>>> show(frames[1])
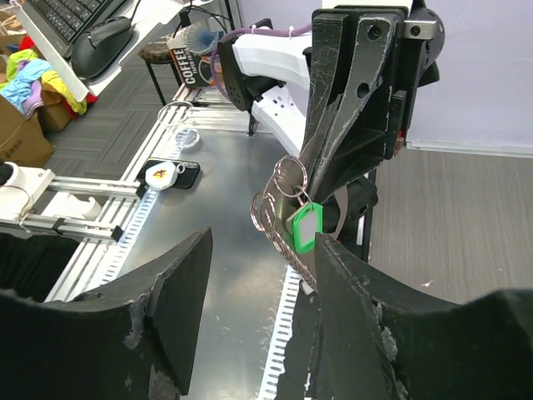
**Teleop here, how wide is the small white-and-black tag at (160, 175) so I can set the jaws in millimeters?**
roughly 78 millimetres

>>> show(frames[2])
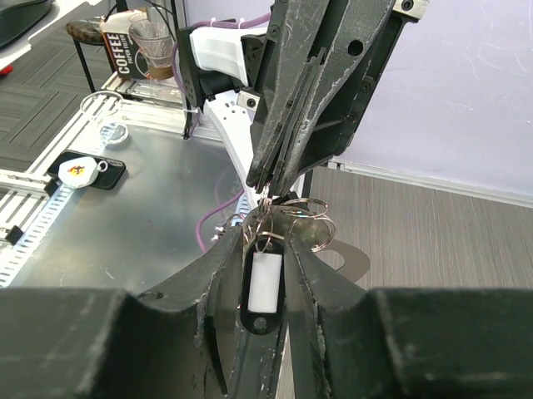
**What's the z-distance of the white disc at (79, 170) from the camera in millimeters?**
roughly 649 millimetres

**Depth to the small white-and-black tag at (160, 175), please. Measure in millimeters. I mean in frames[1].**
roughly 736 millimetres

